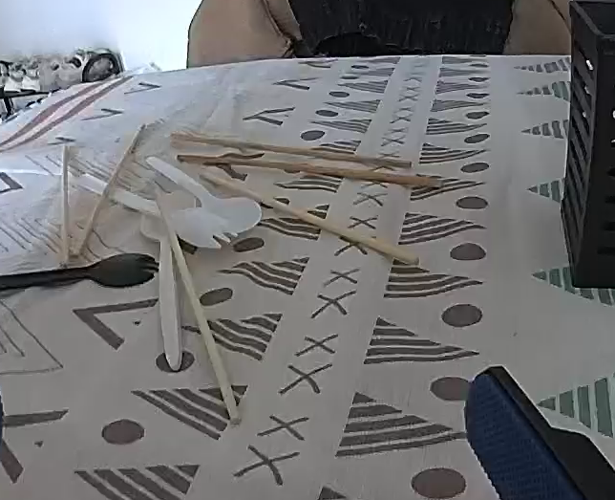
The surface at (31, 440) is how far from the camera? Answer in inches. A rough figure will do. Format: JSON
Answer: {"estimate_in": 9}
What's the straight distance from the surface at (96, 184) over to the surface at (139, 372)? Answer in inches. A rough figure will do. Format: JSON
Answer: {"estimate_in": 8}
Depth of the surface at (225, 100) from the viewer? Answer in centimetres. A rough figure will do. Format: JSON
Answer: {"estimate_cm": 54}
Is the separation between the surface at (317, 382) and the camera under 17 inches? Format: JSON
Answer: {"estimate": true}
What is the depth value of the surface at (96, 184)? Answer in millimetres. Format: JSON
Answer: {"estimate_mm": 417}
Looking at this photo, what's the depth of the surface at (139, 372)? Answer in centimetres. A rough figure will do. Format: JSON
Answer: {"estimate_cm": 26}
